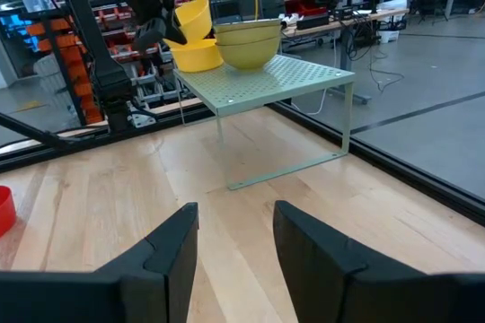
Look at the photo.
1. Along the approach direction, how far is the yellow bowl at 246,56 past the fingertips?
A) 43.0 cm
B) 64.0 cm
A) 43.0 cm
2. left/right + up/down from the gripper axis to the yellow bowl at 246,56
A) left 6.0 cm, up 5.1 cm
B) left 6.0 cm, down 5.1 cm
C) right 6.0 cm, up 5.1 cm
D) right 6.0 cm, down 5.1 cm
C) right 6.0 cm, up 5.1 cm
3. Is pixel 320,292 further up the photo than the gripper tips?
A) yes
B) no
B) no
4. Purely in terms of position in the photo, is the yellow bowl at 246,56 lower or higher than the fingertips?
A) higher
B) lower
A) higher
